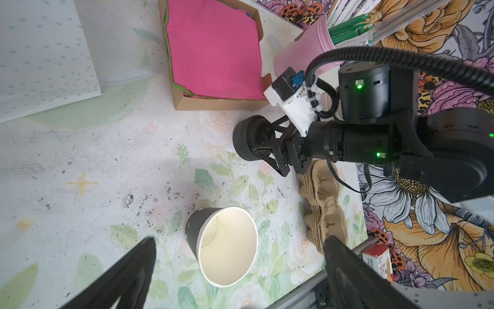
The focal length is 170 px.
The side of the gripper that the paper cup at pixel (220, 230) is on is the left.
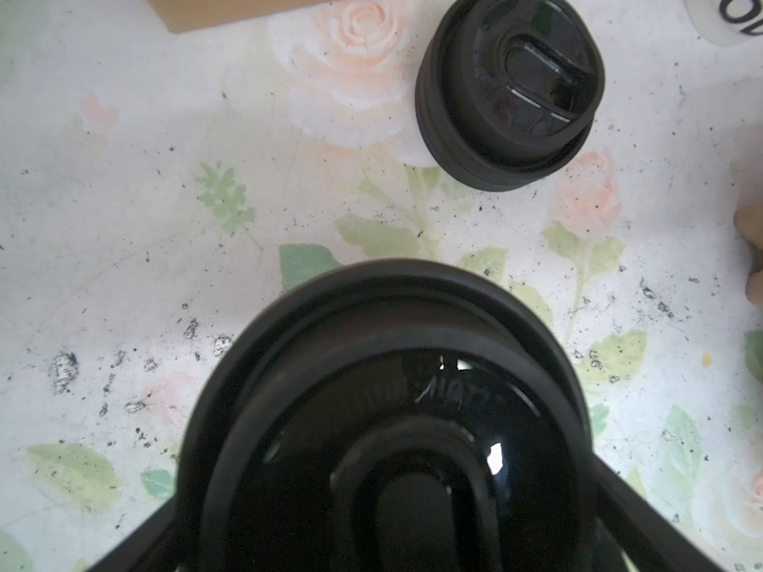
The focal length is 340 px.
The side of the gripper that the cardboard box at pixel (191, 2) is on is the left.
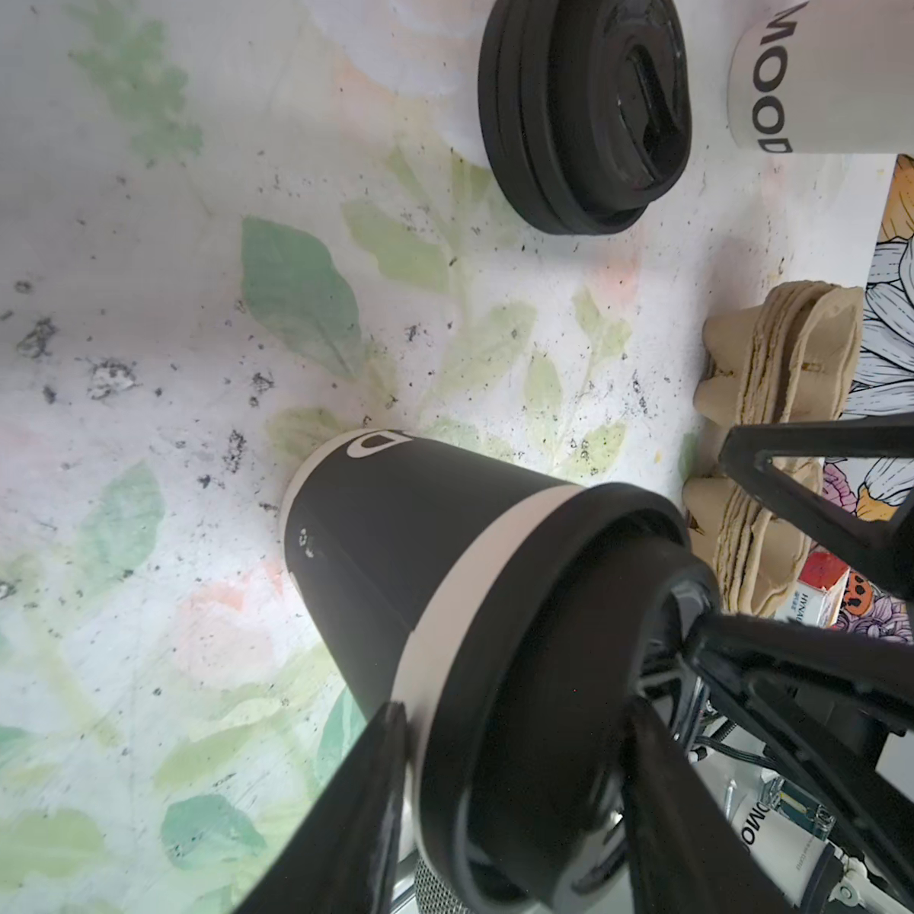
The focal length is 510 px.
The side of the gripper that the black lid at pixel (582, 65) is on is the right.
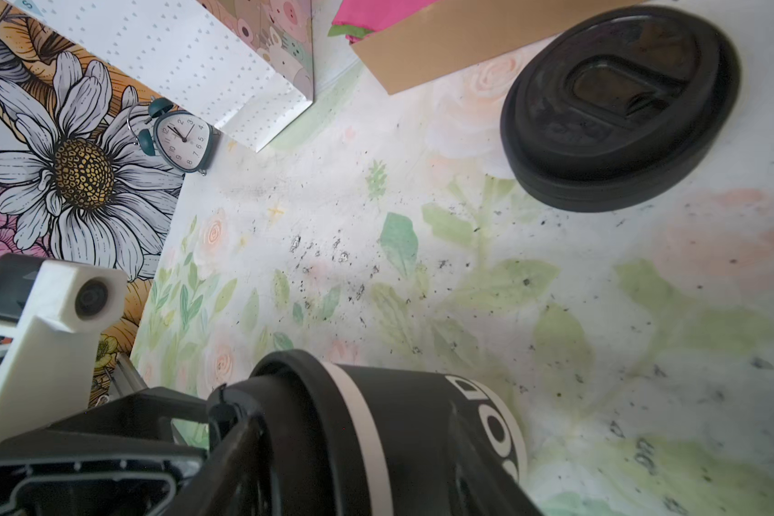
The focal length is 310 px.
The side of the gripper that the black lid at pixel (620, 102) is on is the right.
